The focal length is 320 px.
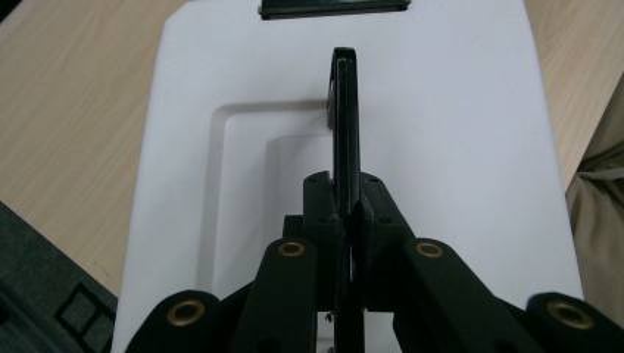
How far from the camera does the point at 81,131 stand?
12.98 inches

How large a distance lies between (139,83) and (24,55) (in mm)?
164

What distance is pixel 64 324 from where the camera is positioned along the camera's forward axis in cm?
103.7

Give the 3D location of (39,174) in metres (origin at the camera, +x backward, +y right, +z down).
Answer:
(-0.326, -0.281, -0.003)

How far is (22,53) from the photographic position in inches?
14.59

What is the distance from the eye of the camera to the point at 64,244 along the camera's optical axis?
0.302m

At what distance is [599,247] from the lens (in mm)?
335

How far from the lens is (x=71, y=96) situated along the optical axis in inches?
13.54

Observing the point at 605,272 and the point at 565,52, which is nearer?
the point at 565,52

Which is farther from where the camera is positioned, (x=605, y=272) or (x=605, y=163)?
(x=605, y=163)

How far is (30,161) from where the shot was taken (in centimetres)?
33.2

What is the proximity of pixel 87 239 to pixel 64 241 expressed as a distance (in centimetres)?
2.6

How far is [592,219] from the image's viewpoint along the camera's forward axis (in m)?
0.348

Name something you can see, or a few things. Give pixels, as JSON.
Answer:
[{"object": "thin black handle", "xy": [343, 111]}]

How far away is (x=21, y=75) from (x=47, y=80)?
37 millimetres

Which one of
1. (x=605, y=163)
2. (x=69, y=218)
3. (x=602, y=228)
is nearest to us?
(x=69, y=218)

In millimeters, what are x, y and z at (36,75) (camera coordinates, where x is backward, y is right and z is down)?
(-360, -313, -115)

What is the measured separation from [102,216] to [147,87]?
137 mm
